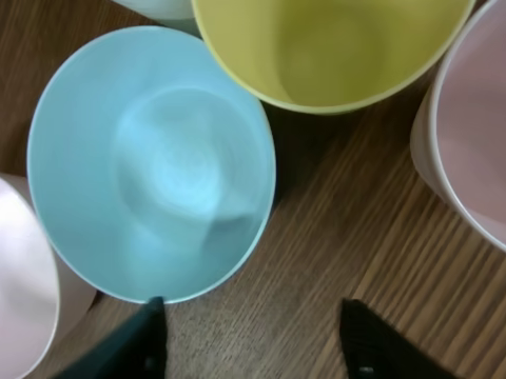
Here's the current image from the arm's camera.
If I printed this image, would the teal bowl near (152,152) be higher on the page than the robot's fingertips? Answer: yes
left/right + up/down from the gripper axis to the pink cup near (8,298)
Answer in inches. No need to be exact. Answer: left 7in; down 4in
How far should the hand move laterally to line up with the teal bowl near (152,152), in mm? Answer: left 64mm
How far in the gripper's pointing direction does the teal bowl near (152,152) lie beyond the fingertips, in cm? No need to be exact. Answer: 11cm
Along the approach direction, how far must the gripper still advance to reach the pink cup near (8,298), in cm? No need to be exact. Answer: 10cm
